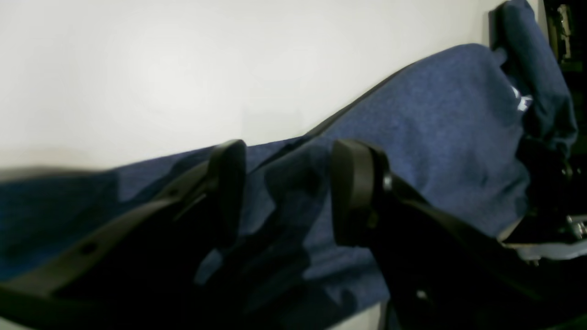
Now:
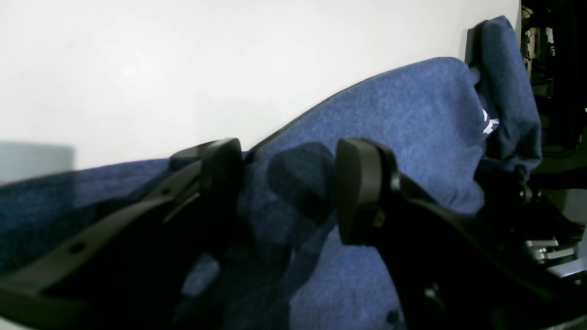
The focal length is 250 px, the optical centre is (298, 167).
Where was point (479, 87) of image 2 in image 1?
[508, 66]
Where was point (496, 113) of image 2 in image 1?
[529, 90]
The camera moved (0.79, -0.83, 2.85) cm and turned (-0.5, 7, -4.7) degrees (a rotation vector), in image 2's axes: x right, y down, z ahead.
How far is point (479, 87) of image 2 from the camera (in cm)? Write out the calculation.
Match in image 1: (508, 66)
Lens distortion: small
With the camera's turn undone = (508, 66) rotated by (0.5, -7, 4.7) degrees = (468, 87)
Shift in x = 468 - 479 = -11 px
Pixels from centre = 468 - 298 = 170 px
Depth = (focal length × move right - pixels from centre × move ahead) / shift = (250 × 0.79 - 170 × 2.85) / (-11) = (197.5 - 484.5) / (-11) = -287 / (-11) = 26.1 cm
